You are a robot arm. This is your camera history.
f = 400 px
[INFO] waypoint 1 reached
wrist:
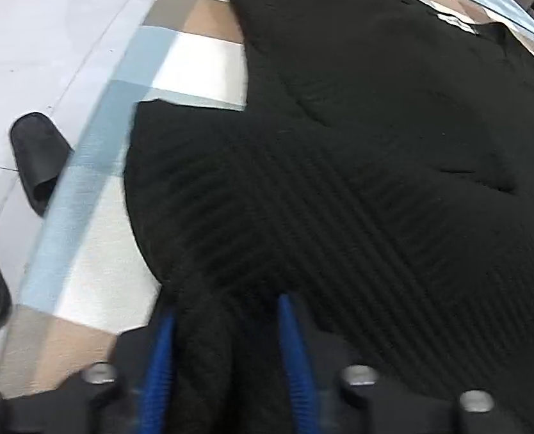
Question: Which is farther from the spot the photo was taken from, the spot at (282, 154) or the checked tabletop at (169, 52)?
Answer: The checked tabletop at (169, 52).

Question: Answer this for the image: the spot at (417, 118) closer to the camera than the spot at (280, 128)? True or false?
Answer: False.

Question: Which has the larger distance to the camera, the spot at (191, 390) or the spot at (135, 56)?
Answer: The spot at (135, 56).

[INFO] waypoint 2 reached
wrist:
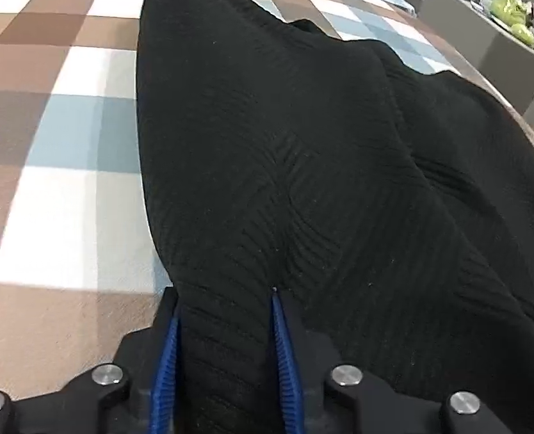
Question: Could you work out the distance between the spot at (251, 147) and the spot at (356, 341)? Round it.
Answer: About 9 centimeters.

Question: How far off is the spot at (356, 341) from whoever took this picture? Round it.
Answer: About 14 centimeters.

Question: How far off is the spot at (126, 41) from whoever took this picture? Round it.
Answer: About 25 centimeters.

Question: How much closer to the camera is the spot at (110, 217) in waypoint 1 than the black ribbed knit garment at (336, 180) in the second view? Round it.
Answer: 5 centimeters.

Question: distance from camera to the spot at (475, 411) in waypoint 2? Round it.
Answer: About 7 centimeters.

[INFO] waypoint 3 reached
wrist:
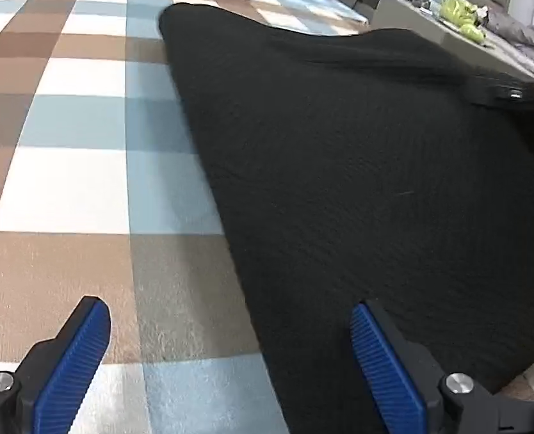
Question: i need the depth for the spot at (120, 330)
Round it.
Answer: About 13 centimeters.

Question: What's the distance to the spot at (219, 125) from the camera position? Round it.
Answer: About 21 centimeters.

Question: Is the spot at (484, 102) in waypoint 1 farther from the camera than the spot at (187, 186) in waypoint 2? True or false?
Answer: True.

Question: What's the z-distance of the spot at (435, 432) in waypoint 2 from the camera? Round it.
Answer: About 7 centimeters.

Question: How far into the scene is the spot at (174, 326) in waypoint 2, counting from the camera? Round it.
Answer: About 10 centimeters.

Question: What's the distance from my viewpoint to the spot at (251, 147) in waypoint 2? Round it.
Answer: About 16 centimeters.

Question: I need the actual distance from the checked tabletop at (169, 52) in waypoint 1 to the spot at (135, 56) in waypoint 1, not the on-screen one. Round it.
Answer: About 2 centimeters.

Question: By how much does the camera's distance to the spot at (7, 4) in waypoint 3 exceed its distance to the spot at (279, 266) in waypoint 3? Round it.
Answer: About 18 centimeters.

